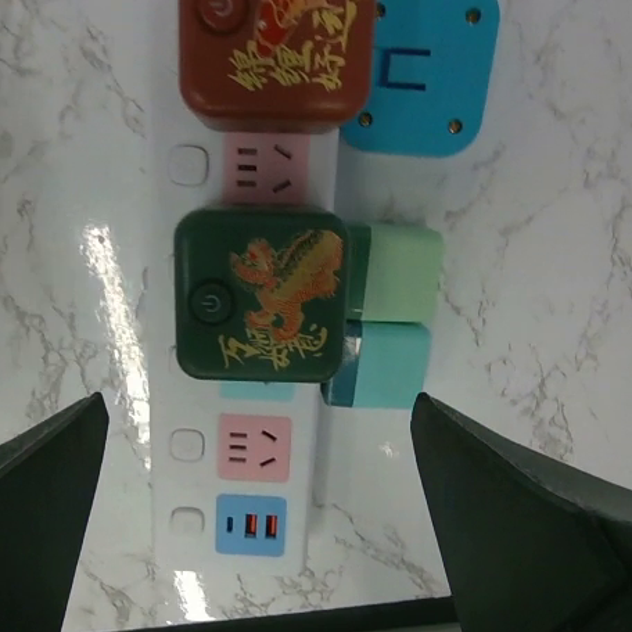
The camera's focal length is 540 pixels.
If this photo were mirrored left to right, would the blue adapter end up on the right half?
A) yes
B) no
Answer: B)
Which way in the image should the red plug at (269, 57) be dragged so it ends up nearer the blue adapter, right or left?
A) right
B) left
Answer: A)
